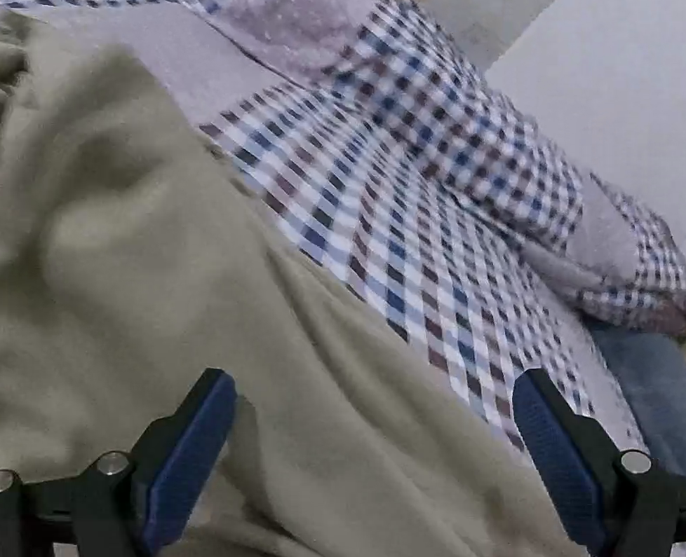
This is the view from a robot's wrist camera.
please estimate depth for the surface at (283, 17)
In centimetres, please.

Looks like 66.3 centimetres.

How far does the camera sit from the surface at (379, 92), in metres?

That's 0.750 metres.

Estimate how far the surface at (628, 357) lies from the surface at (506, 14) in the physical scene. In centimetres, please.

That's roughly 106.0 centimetres.

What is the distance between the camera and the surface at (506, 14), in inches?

Looks like 41.2 inches.

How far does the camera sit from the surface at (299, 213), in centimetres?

40.4 centimetres, roughly.

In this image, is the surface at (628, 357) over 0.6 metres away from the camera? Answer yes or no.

Yes

